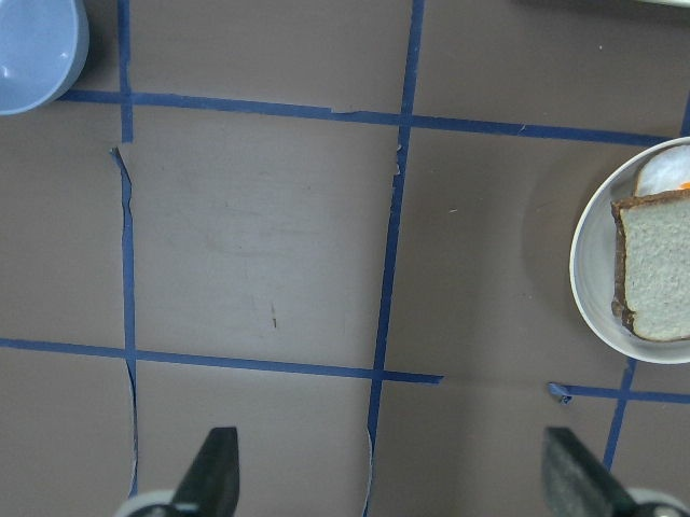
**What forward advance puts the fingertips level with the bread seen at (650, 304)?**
Close to 26.9 centimeters.

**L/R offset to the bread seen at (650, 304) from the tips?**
Approximately 24.4 centimeters to the right.

